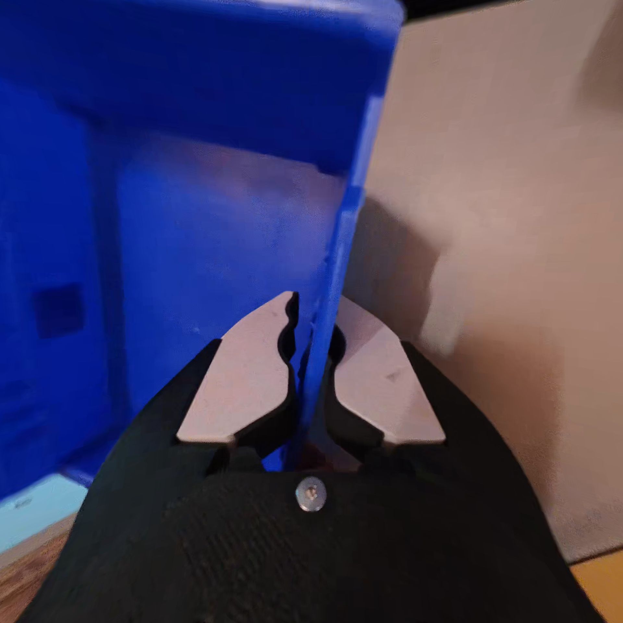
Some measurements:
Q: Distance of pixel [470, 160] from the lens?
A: 5.6 inches
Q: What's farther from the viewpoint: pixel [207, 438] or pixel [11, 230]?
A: pixel [11, 230]
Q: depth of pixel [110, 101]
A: 5.6 inches
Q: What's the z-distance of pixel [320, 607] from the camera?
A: 1.5 inches
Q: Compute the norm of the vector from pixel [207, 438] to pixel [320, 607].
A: 1.5 inches
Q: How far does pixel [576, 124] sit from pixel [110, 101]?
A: 9.2 inches
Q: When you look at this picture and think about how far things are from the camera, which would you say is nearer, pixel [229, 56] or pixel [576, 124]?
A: pixel [229, 56]
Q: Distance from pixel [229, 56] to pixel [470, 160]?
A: 5.0 inches
